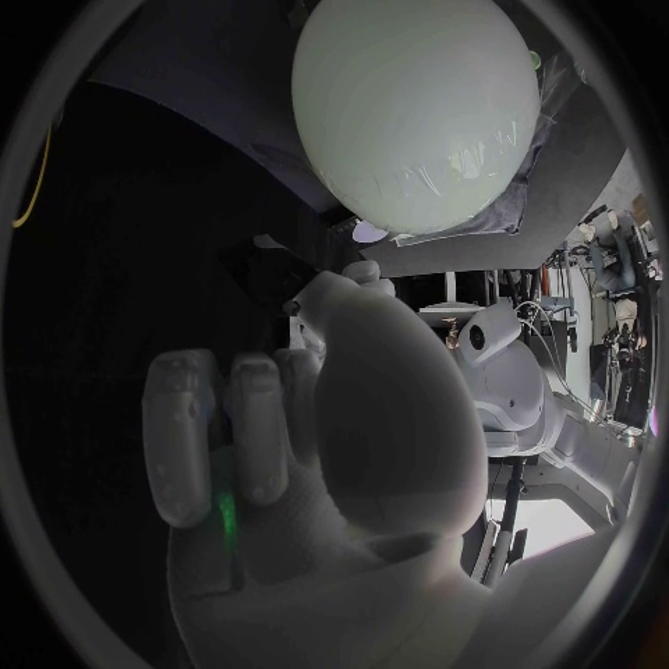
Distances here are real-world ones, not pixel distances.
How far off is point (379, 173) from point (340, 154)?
0.02m

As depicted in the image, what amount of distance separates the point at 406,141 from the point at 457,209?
0.157 feet

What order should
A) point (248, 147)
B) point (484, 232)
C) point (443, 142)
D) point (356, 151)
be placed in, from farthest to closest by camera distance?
1. point (484, 232)
2. point (248, 147)
3. point (356, 151)
4. point (443, 142)

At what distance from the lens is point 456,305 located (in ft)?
4.33

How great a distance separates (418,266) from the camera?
0.58 metres

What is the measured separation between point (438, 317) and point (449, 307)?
0.837 ft

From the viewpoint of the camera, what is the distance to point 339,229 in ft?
1.19

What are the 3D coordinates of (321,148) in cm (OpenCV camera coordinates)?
(-0.5, -8.5, 8.8)

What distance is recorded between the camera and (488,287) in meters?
1.26

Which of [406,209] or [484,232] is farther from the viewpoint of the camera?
[484,232]

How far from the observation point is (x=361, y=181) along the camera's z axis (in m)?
0.09

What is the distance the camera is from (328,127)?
0.244ft

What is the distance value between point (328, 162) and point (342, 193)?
0.02 meters

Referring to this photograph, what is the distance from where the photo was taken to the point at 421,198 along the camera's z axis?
3.28 inches

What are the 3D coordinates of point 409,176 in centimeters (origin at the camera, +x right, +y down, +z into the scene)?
(3.9, -6.2, 7.4)

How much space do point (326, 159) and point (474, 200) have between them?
0.09 metres

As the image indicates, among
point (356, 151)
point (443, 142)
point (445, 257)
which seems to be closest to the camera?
point (443, 142)

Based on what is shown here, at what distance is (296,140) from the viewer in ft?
0.68

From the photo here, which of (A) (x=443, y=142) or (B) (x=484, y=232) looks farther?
(B) (x=484, y=232)

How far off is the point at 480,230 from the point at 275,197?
43.5 cm

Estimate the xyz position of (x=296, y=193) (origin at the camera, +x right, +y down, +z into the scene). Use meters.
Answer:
(-0.063, -0.213, 0.312)

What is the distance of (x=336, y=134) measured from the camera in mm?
74
